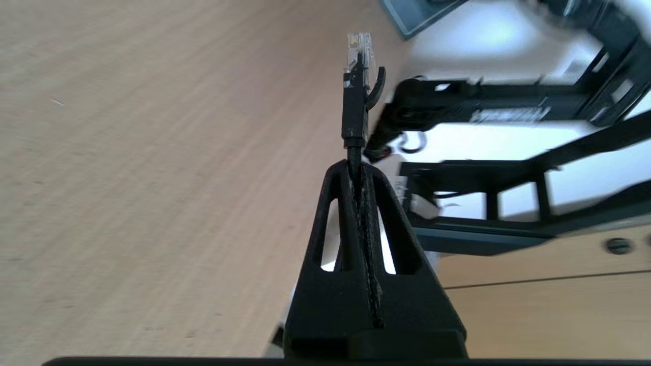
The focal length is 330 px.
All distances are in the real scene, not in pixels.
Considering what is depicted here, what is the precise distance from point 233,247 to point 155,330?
0.086m

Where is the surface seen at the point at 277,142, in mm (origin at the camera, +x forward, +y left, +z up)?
(368, 52, 53)

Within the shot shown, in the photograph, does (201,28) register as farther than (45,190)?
Yes

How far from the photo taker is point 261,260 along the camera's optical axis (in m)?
0.308

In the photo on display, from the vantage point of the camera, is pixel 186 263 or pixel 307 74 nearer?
pixel 186 263

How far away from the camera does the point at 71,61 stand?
0.258m

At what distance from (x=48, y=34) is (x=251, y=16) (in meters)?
0.207

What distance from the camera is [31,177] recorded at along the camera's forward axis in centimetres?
21.9

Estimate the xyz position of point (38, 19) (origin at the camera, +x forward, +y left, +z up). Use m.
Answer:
(0.250, 0.216, 0.130)

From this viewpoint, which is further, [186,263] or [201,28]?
[201,28]

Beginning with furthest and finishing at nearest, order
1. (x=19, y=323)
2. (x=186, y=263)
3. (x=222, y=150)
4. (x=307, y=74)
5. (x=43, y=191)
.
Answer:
1. (x=307, y=74)
2. (x=222, y=150)
3. (x=186, y=263)
4. (x=43, y=191)
5. (x=19, y=323)

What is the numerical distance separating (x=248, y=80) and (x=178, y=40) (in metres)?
0.078

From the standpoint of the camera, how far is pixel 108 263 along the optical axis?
231mm

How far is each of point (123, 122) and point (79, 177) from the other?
0.189ft

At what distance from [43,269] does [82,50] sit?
0.173m

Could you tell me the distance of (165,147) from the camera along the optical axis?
286mm

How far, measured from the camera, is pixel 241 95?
35.3 centimetres

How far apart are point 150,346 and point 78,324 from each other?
0.047m

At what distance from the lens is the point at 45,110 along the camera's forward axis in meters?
0.236

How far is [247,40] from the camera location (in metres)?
0.377

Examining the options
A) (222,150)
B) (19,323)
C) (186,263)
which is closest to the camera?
(19,323)

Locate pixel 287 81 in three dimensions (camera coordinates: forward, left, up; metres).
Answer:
(0.400, 0.045, 0.131)

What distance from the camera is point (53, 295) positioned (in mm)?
208
